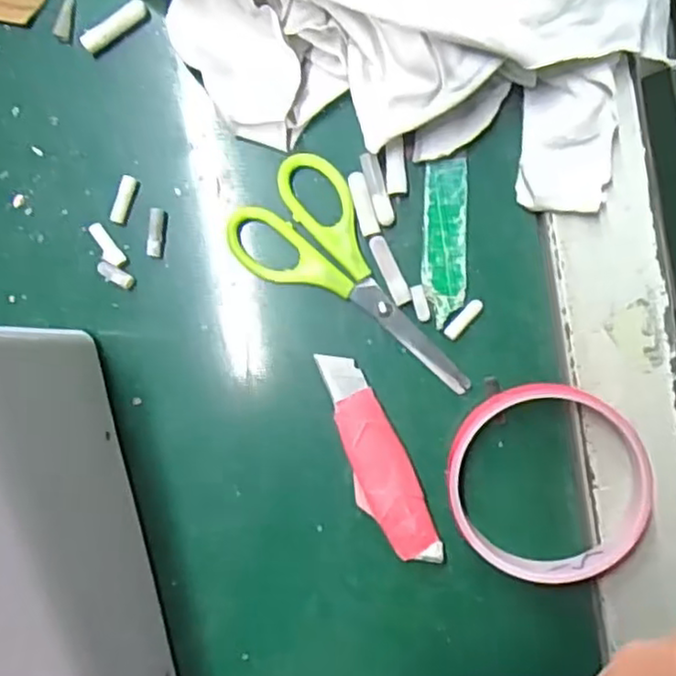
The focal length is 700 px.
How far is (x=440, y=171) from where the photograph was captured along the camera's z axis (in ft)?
1.058

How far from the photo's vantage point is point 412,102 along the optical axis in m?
0.301

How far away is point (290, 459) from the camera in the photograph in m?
0.323

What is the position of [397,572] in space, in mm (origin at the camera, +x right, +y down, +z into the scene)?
(27, 107, 318)

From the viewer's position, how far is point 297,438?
1.062ft

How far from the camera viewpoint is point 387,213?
0.321 metres

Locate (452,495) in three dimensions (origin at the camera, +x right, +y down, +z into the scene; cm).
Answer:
(5.0, 6.8, 30.4)

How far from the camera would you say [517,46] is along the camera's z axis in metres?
0.281

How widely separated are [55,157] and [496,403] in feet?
0.774

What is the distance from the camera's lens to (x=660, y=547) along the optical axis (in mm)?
312

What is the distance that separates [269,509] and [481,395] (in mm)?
111

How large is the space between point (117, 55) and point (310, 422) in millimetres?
196

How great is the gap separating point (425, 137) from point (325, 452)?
152 millimetres

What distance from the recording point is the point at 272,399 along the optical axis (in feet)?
1.069

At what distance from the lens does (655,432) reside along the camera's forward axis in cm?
31.1

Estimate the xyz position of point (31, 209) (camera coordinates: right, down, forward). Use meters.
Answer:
(-0.145, -0.061, 0.332)

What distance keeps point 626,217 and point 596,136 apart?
3.9 centimetres

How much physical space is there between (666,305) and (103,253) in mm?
257
